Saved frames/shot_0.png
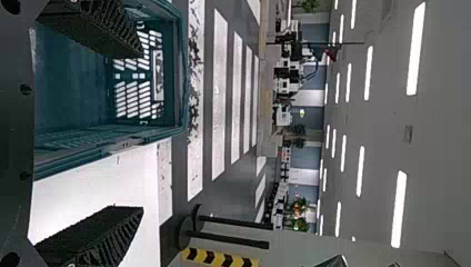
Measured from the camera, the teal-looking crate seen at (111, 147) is 0.27 m away.
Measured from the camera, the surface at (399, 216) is 3.62 m away.
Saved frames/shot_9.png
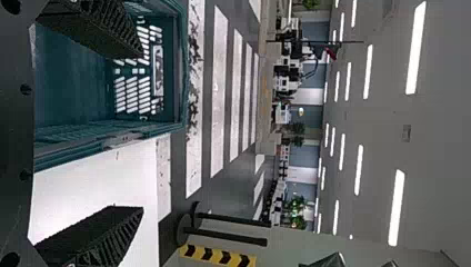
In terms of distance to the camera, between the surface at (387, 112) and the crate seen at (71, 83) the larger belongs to the surface at (387, 112).
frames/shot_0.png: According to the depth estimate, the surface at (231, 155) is 4.22 m from the camera.
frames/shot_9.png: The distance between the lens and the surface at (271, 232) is 2.89 m.
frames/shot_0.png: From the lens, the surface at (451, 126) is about 2.58 m away.
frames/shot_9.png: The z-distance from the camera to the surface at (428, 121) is 3.00 m.
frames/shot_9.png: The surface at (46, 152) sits 0.20 m from the camera.
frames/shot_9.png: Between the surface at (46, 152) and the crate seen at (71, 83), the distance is 0.24 m.
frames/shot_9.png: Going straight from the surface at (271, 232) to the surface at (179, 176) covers 1.34 m.
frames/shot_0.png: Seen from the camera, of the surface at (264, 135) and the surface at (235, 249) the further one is the surface at (264, 135).
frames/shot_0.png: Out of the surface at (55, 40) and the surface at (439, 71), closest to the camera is the surface at (55, 40).
